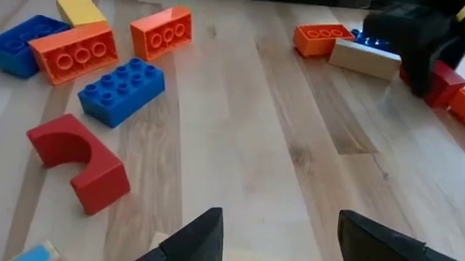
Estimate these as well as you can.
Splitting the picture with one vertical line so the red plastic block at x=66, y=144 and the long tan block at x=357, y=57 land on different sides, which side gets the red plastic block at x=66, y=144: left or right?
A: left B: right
A: left
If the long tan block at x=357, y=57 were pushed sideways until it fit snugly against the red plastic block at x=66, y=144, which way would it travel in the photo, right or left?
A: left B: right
A: left
